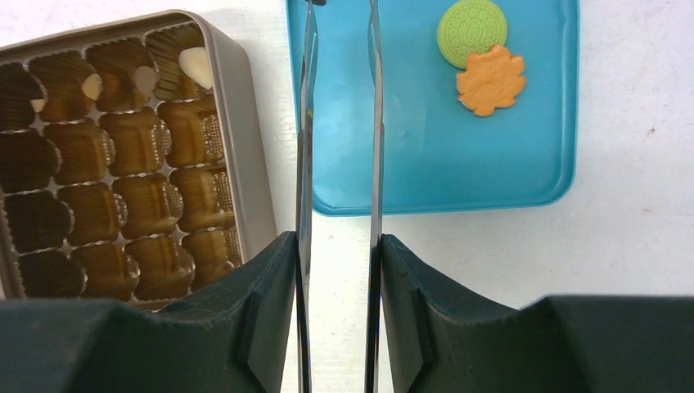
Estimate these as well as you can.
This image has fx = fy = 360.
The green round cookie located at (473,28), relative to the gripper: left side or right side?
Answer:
Right.
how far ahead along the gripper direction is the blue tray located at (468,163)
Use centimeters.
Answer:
About 9.4 cm.
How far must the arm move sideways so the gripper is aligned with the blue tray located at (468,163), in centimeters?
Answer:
Right by 9.0 cm.
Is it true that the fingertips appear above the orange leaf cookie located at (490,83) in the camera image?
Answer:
No.
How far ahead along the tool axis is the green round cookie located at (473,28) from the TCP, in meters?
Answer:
About 0.147 m.
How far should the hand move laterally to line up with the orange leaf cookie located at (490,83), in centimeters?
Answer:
Right by 9.6 cm.
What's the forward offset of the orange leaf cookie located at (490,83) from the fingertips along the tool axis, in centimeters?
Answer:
About 11.6 cm.
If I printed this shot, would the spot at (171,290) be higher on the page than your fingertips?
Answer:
No.
